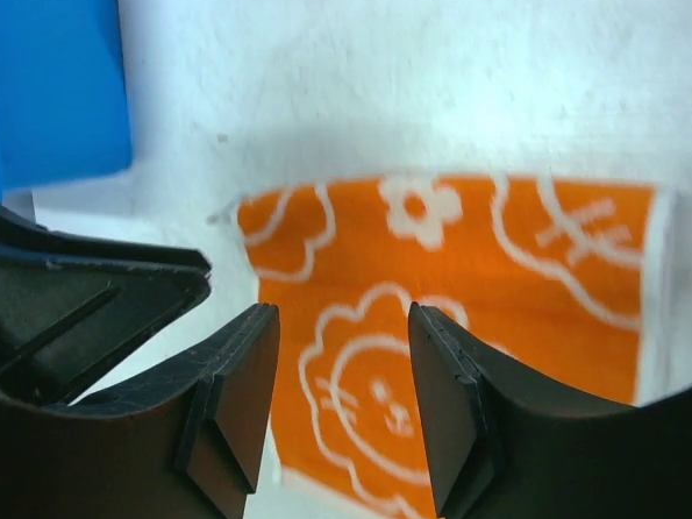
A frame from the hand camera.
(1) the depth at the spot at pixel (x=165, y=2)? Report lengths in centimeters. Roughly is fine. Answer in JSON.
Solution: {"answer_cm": 36}
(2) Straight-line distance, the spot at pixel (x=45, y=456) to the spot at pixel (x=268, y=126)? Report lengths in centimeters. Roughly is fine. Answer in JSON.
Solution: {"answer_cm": 30}
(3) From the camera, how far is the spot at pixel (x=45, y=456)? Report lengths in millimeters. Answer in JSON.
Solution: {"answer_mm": 41}
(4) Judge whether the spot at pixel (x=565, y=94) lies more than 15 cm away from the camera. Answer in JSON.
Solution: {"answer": true}
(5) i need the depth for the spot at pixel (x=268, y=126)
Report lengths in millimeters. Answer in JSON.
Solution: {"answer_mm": 320}
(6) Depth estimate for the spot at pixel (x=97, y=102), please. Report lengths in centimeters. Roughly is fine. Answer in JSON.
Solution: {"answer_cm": 39}
